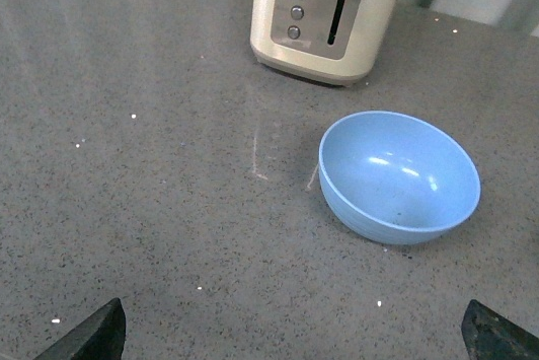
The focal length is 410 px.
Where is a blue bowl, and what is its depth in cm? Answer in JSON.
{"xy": [399, 182], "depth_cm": 38.0}
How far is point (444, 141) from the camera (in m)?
0.356
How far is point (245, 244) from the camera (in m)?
0.333
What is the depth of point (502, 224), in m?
0.365
